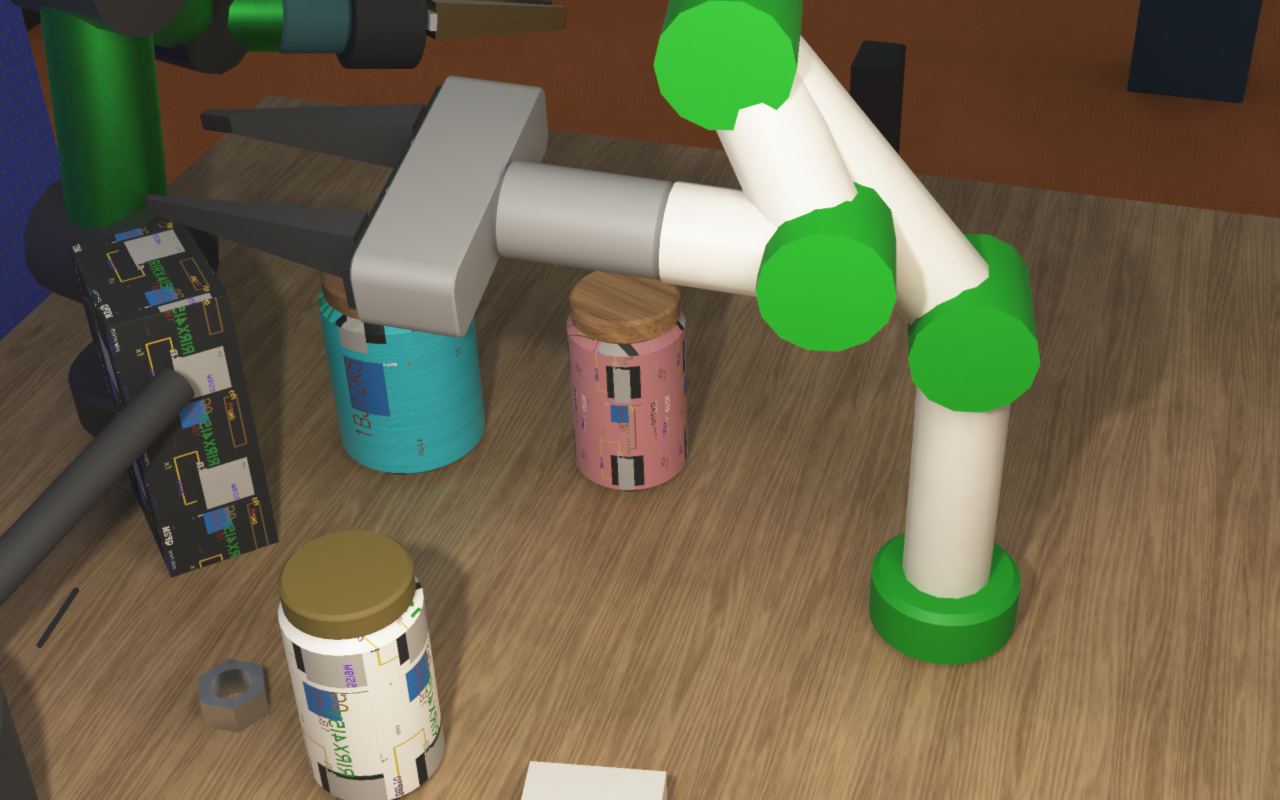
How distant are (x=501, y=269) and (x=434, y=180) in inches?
17.94

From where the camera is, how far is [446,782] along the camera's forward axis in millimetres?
824

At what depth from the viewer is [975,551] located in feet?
2.79

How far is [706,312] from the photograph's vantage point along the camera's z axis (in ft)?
3.77

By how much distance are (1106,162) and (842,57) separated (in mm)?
621

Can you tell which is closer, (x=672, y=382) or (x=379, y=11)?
(x=672, y=382)

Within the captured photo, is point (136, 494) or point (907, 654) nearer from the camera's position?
point (907, 654)

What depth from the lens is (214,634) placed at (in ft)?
2.99

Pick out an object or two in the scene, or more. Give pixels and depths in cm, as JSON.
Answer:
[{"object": "box", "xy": [192, 336], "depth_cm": 87.5}]

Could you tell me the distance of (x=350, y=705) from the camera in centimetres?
76.9

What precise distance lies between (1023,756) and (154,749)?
16.88 inches

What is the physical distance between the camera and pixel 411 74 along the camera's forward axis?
3.36 meters

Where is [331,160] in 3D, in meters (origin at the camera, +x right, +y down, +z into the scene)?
(-0.244, -0.189, 1.343)

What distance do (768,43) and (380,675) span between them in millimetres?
325

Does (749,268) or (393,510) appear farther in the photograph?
(393,510)

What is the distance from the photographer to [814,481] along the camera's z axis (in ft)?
3.29

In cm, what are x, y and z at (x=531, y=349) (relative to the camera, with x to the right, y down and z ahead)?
(-7.2, -3.3, 112.1)

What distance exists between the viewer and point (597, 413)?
37.95 inches
